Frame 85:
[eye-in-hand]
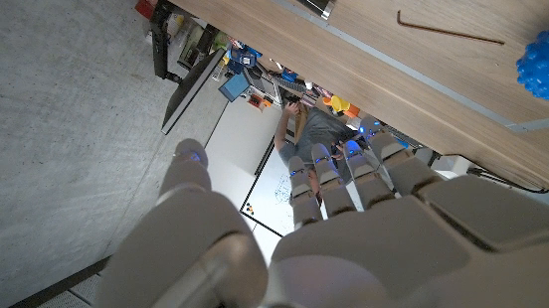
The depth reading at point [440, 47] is 28.1 centimeters.
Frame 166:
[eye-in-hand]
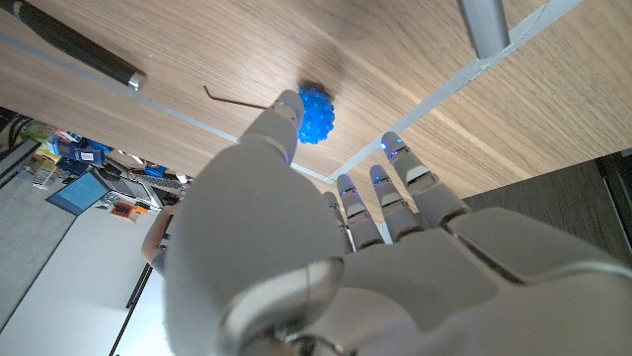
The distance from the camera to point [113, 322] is 165.4 centimeters.
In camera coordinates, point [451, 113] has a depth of 24.4 centimeters.
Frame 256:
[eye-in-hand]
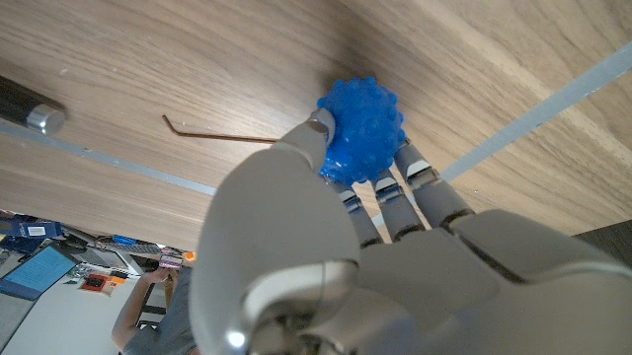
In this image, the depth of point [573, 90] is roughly 12.6 centimeters.
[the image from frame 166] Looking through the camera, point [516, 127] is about 24.3 centimeters away.
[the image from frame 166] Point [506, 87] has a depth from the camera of 20.7 centimeters.
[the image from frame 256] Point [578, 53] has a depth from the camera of 11.1 centimeters.
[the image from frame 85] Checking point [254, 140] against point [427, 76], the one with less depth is point [427, 76].
